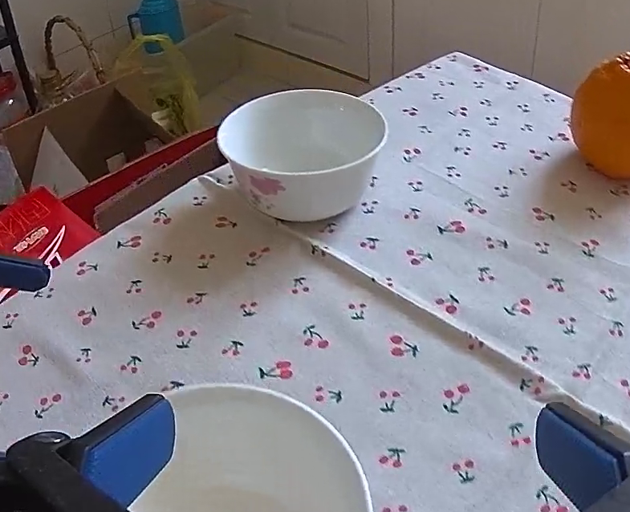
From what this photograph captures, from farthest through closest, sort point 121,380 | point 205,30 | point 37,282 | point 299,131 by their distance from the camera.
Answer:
point 205,30 → point 299,131 → point 121,380 → point 37,282

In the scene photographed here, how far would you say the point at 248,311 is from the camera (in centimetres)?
34.3

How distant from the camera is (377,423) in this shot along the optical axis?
284mm

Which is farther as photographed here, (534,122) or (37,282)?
(534,122)

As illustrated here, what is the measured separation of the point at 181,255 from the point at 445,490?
0.729 feet

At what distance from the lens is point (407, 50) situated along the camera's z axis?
136.4 cm

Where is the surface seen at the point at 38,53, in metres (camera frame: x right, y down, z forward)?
(-0.831, -0.603, 1.582)

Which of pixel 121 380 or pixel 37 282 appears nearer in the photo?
pixel 37 282

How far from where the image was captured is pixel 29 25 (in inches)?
60.08

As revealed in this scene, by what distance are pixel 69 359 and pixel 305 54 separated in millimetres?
1478

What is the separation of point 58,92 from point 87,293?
1.07m

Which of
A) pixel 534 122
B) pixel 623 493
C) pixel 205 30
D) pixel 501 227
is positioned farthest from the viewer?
pixel 205 30

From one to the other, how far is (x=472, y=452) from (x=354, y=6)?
135.2 cm

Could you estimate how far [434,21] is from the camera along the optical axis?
125.4 cm

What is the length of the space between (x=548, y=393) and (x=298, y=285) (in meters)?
0.16

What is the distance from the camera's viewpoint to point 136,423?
11.5cm

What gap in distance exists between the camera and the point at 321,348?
0.32 m

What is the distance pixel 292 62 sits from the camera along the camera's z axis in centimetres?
169.0

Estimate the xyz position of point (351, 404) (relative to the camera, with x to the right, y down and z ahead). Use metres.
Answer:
(0.018, 0.074, 0.293)

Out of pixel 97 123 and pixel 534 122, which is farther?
pixel 97 123

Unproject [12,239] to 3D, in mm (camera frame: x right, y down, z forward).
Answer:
(-357, -20, 641)

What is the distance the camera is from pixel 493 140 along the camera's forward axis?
0.46m

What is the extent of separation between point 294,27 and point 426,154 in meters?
1.31
